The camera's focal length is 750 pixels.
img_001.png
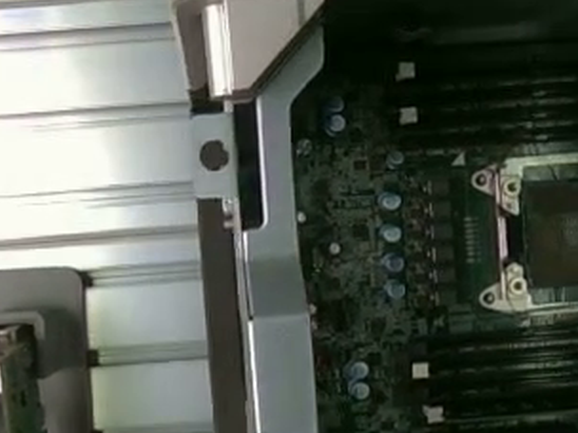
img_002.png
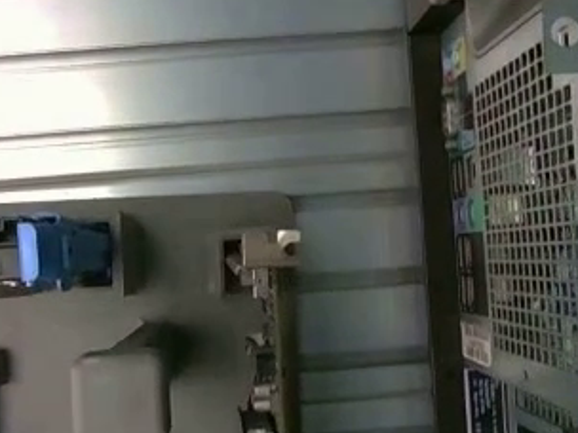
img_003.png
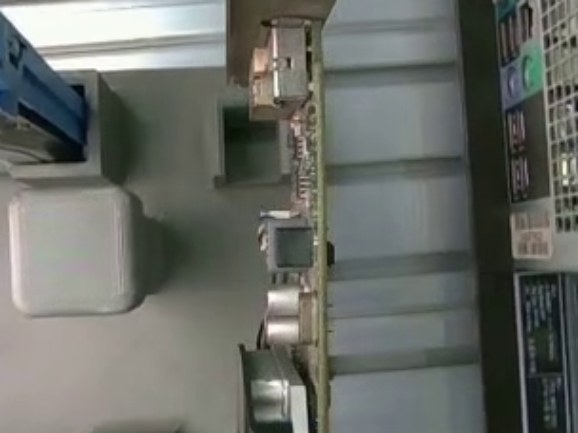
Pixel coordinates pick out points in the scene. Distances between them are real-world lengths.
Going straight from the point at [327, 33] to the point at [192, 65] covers 5.8 cm.
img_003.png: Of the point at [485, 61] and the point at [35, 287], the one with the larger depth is the point at [485, 61].
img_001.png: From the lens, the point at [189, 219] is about 36.9 cm away.
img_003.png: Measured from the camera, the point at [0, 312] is 29.8 cm away.
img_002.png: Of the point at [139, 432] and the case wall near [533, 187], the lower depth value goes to the point at [139, 432].
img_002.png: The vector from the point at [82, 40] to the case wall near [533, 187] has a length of 22.5 cm.
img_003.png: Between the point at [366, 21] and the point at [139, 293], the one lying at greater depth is the point at [366, 21].
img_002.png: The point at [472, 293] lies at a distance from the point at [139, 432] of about 17.8 cm.
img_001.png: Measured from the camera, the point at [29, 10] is 36.8 cm away.
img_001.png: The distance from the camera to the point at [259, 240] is 21.8 cm.
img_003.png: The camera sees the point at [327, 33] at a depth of 31.9 cm.
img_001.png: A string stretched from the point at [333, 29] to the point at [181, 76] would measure 8.7 cm.
